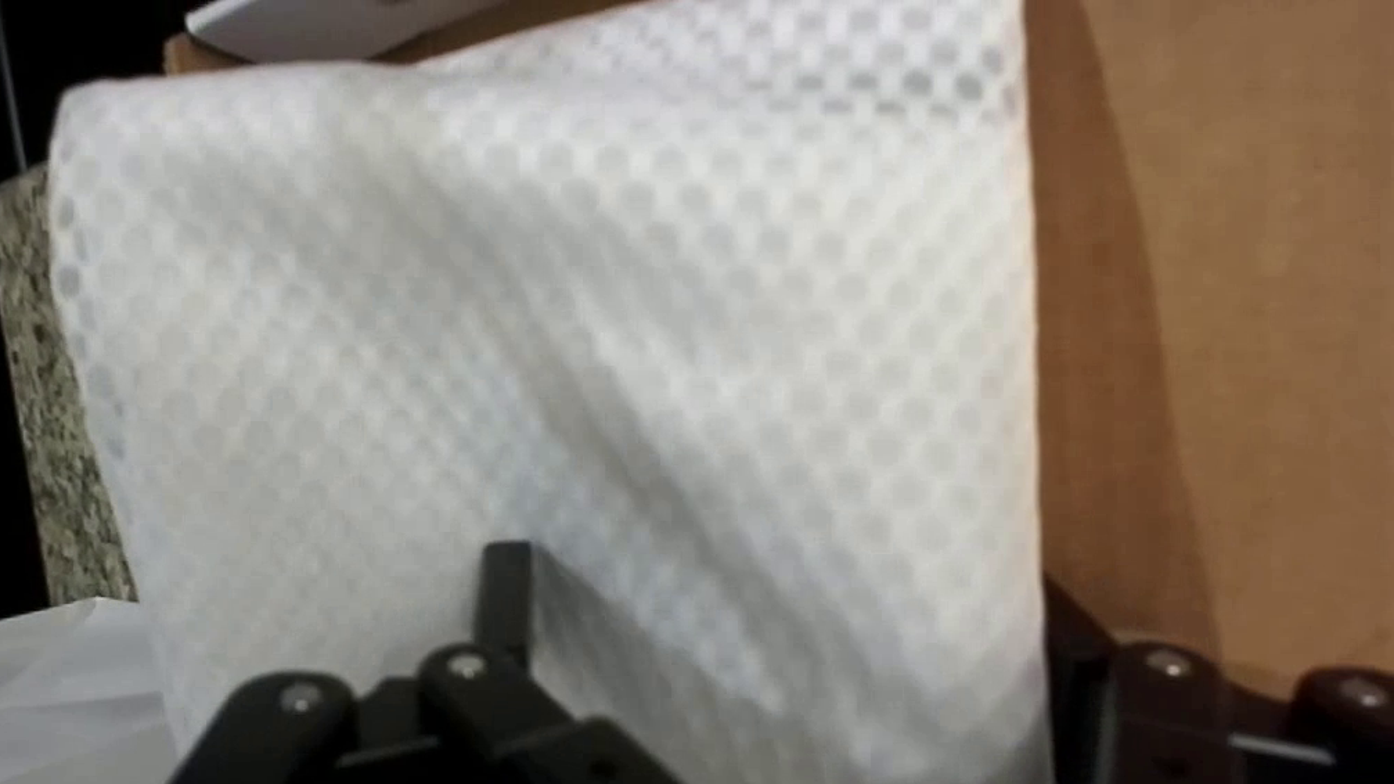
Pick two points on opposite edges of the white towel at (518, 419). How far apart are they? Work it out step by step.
Actual size ≈ 14.0 cm
Endpoints: (90, 433), (1034, 404)
Size in the image = √((1034 − 90)² + (433 − 404)²) = 944 px
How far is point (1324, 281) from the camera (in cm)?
14.0
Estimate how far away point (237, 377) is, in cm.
15.6
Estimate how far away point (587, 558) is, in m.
0.149
